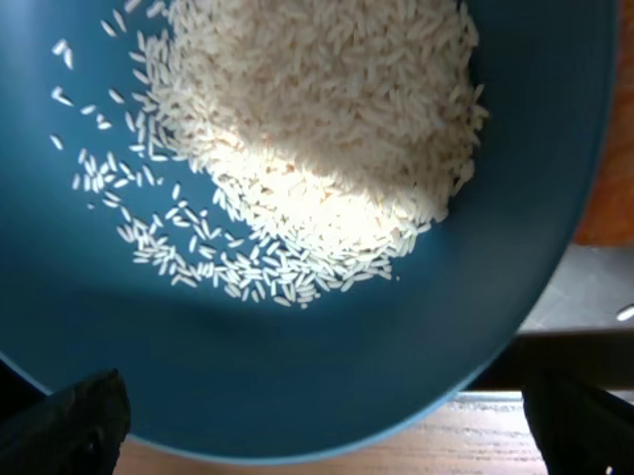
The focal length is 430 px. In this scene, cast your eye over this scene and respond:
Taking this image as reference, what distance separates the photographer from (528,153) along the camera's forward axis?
95mm

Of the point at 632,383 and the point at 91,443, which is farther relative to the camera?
the point at 632,383

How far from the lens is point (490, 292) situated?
0.101 metres

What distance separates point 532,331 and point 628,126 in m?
0.072

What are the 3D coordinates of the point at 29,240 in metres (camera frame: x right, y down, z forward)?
(-0.108, 0.001, 0.162)

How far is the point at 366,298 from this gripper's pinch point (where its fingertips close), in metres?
0.053

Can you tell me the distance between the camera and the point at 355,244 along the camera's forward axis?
0.461 ft

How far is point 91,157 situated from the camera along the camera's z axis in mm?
162

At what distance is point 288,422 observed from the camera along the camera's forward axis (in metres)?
0.128

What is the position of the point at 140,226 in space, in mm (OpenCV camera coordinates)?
(-68, -4, 166)

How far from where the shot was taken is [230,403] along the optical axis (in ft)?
0.467

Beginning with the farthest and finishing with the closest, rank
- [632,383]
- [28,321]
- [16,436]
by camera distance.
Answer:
[28,321], [632,383], [16,436]

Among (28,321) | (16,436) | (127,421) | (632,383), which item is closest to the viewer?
(16,436)

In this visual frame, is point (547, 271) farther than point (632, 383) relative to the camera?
No

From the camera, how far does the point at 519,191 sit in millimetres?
98

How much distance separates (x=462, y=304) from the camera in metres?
0.109

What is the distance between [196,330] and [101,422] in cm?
7.8

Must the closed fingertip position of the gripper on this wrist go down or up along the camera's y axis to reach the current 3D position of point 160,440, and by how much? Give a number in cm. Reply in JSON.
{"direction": "down", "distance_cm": 2.9}

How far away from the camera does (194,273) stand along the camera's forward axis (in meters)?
0.167

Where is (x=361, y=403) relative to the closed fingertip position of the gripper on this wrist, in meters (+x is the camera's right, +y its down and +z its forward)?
(0.012, 0.013, 0.025)

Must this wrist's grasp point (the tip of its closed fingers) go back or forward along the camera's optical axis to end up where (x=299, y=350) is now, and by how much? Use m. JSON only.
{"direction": "forward", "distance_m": 0.056}

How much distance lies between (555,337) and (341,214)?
79 millimetres

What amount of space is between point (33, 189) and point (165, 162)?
56mm

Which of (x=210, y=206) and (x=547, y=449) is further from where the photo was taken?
(x=210, y=206)

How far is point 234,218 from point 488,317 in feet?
0.298

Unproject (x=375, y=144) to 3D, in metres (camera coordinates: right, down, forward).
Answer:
(0.017, -0.026, 0.120)

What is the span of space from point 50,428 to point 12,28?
0.145 metres
